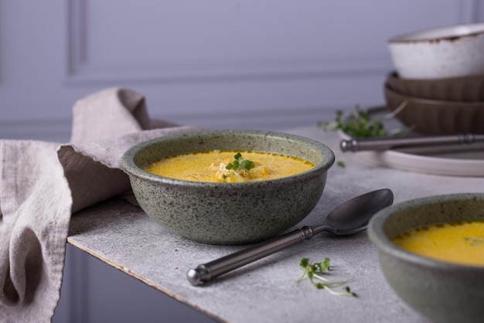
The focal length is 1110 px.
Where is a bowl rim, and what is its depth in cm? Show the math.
Position in the image: (175, 181)
Opposite edges: (121, 163), (334, 157)
Apparent size = √((334 - 121)² + (163 - 157)²) = 213 px
Real size ≈ 15.5 cm
Distance from the camera = focal length × real size / apparent size = 1110 × 15.5 / 213 = 80.8 cm
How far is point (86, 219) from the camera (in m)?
0.860
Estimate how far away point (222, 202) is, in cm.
75.9
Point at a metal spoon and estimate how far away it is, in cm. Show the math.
Position in the image: (333, 224)
Opposite edges: (188, 280), (392, 198)
Apparent size = √((392 - 188)² + (280 - 198)²) = 220 px
Real size ≈ 16.0 cm
Distance from the camera = focal length × real size / apparent size = 1110 × 16.0 / 220 = 80.7 cm
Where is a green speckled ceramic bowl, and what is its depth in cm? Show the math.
Position in the image: (225, 198)
Opposite edges: (134, 188), (324, 185)
Apparent size = √((324 - 134)² + (188 - 185)²) = 190 px
Real size ≈ 13.3 cm
Distance from the camera = focal length × real size / apparent size = 1110 × 13.3 / 190 = 77.7 cm
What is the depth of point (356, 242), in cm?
80.1
